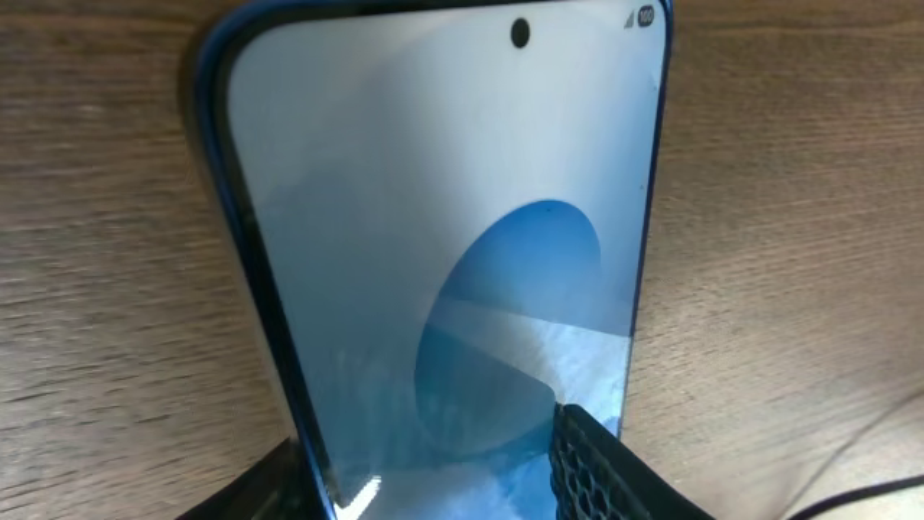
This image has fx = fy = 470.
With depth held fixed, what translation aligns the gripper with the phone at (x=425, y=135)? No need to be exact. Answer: Left: 5 millimeters, up: 58 millimeters
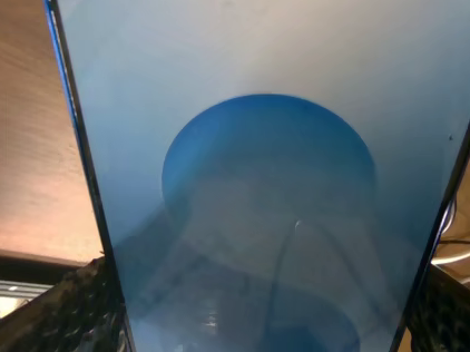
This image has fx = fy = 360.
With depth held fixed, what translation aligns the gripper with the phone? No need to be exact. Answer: Right: 2 millimeters, up: 57 millimeters
